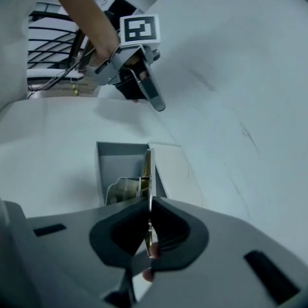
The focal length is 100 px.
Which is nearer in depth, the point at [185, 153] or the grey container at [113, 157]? Between the point at [185, 153] and the grey container at [113, 157], the lens is nearest to the grey container at [113, 157].
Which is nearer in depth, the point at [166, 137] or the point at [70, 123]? Between the point at [166, 137] and the point at [70, 123], the lens is nearest to the point at [70, 123].
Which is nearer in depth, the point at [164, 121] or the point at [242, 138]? Between the point at [164, 121] and the point at [242, 138], the lens is nearest to the point at [242, 138].
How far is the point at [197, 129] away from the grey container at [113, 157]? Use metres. From the point at [197, 129] to the grey container at [113, 157] it is 0.372 m.
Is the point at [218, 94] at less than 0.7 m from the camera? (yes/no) Yes.
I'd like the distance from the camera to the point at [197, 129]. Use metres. Seen from the camera, the point at [197, 129] lies at a depth of 0.416 m.
